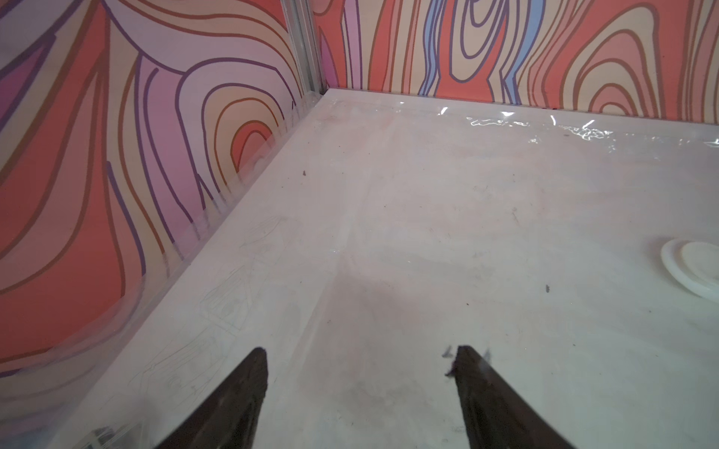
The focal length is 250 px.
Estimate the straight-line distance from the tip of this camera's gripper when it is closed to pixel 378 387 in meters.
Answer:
0.110

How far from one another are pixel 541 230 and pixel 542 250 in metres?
0.024

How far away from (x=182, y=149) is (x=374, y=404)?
1.020 feet

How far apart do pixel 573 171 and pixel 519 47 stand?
190 mm

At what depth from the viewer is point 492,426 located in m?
0.072

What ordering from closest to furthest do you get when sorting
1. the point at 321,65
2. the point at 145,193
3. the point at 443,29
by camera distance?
the point at 145,193
the point at 443,29
the point at 321,65

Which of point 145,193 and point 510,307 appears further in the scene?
point 145,193

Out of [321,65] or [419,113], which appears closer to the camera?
[419,113]

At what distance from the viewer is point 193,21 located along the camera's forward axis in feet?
0.877

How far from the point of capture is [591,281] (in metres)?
0.216

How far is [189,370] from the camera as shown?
0.200 m

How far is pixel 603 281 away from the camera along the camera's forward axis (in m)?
0.215

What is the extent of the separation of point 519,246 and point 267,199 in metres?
0.280

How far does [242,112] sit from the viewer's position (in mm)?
355

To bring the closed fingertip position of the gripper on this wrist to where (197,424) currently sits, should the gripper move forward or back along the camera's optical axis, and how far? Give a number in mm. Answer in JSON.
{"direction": "back", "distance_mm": 34}

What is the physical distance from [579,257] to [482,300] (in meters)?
0.103

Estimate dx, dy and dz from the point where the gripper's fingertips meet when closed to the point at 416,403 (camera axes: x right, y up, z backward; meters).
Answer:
(0.041, -0.070, -0.081)

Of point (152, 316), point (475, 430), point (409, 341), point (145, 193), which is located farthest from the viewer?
point (145, 193)

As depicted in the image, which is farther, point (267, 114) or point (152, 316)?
point (267, 114)

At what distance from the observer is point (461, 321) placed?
20.5 centimetres

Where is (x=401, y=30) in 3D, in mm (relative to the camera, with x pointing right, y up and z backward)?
(68, 282, -398)

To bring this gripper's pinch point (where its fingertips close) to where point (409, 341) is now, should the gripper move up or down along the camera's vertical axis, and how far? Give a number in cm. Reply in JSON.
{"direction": "down", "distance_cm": 4.0}

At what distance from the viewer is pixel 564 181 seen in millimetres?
288

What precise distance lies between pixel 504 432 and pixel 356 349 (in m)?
0.146

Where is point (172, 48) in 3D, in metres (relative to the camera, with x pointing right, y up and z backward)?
(-0.190, 0.164, -0.255)

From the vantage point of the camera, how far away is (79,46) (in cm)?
19.6

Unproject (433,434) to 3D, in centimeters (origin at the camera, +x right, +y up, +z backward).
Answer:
(4.9, -13.2, -16.5)
